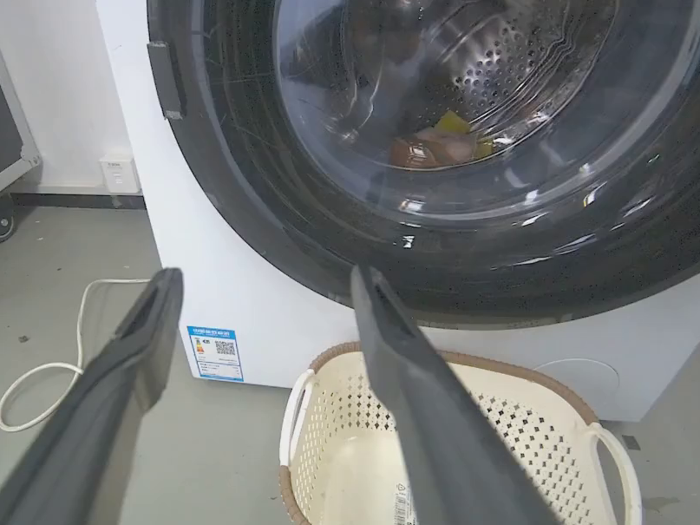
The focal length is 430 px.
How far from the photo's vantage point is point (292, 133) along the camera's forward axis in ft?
1.31

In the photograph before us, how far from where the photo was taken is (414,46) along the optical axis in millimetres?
382

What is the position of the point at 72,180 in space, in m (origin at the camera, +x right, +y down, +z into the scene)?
(-0.763, -0.227, 1.051)

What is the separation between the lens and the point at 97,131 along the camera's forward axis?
38.13 inches

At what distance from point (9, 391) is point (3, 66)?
2.544 feet

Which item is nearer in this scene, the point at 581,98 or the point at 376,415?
the point at 581,98

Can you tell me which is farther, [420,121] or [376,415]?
[376,415]

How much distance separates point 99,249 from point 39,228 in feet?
0.81

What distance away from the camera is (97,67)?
87.6 centimetres

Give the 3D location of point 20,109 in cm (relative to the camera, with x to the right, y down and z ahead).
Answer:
(-82.2, -38.6, 91.9)

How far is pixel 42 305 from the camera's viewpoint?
78.3 cm

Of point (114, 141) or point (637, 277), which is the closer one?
point (637, 277)

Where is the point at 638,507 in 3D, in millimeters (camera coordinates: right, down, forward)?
(234, 200, 382)

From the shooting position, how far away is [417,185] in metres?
0.44

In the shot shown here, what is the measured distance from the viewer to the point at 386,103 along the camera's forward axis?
0.41 m

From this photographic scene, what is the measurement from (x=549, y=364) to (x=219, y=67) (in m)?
0.49

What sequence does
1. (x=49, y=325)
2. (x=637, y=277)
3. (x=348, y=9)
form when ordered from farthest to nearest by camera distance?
(x=49, y=325) → (x=637, y=277) → (x=348, y=9)

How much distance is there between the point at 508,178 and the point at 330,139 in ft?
0.57

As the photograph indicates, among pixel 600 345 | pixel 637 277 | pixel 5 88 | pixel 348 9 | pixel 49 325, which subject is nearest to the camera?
pixel 348 9

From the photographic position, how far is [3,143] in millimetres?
887

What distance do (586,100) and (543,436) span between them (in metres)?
0.36

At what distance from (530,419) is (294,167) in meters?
0.40

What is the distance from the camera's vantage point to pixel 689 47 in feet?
1.12
